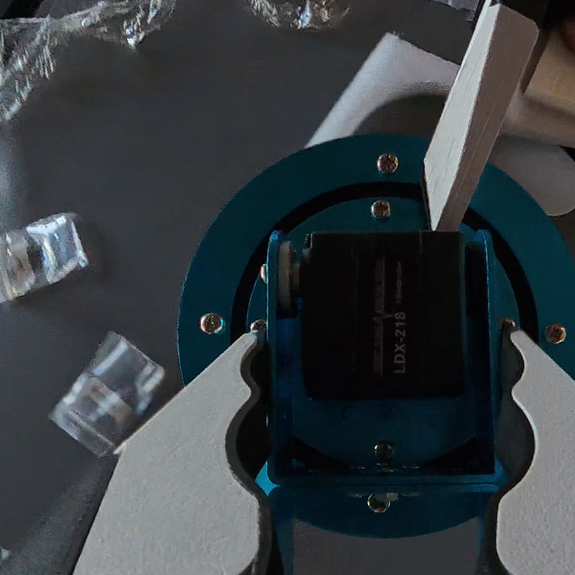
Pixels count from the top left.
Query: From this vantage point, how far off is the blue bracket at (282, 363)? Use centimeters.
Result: roughly 13.7 centimeters
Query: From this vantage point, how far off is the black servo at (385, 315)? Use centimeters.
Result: roughly 12.9 centimeters
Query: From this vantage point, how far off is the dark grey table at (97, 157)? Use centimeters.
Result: roughly 38.2 centimeters
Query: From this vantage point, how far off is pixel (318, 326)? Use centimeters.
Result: roughly 13.1 centimeters
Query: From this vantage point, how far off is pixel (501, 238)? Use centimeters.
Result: roughly 15.7 centimeters
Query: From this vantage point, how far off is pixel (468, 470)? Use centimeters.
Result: roughly 11.9 centimeters
